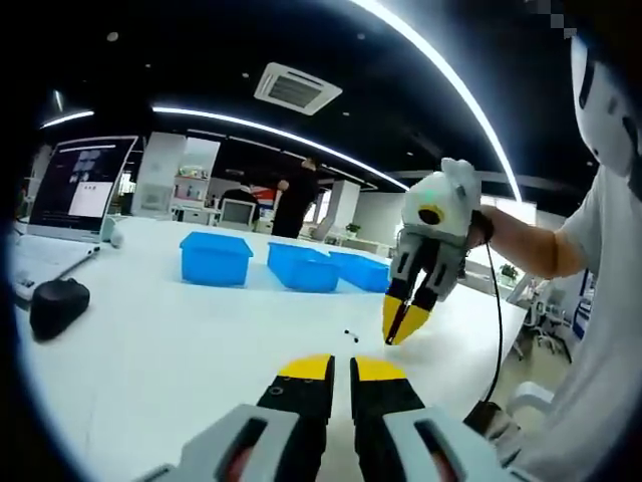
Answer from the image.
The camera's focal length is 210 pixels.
Input: Which sits further from the lens, pixel (508, 329) or pixel (354, 207)?
Output: Pixel (354, 207)
Input: Pixel (435, 268): more than 0.45 m from the lens or not?
Output: No
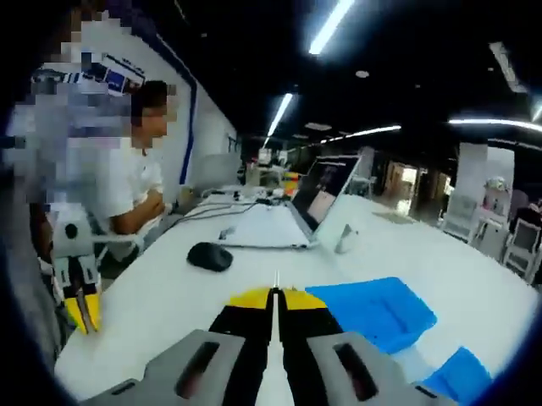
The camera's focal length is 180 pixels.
Input: Which sits further from the lens, pixel (229, 200) or pixel (175, 189)?
Output: Pixel (175, 189)
Input: Pixel (174, 273): more than 0.7 m from the lens or not?
Output: No
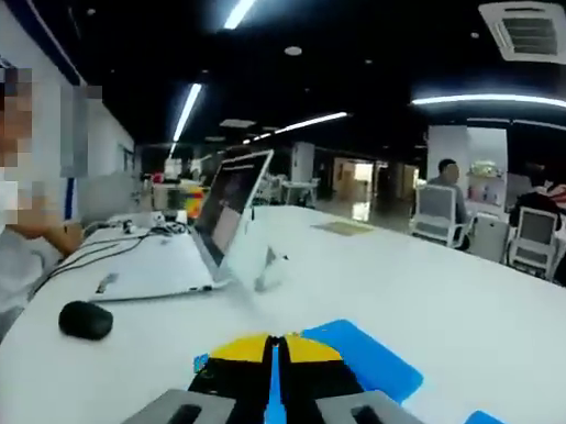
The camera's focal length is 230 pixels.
Input: Which sits further from the lens, pixel (201, 101) or pixel (292, 220)?
Output: Pixel (201, 101)
Input: Pixel (326, 283): more than 0.2 m from the lens or not?
Output: Yes
